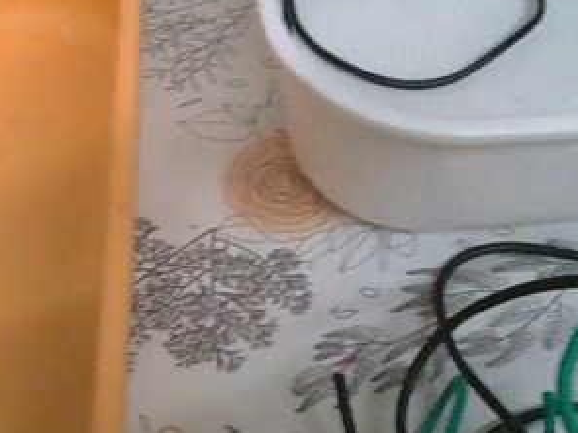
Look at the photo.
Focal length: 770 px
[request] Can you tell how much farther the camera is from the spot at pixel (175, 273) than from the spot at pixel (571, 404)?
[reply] 0.090 metres
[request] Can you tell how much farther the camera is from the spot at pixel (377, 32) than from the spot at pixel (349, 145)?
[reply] 0.086 metres
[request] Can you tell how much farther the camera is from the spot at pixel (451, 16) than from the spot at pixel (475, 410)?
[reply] 0.082 metres
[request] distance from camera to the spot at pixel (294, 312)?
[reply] 0.223 metres
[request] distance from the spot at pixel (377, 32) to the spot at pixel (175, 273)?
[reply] 0.121 metres
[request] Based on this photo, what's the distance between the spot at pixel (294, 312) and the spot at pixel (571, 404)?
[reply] 0.097 metres
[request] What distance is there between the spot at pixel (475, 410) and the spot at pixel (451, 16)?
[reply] 0.151 metres
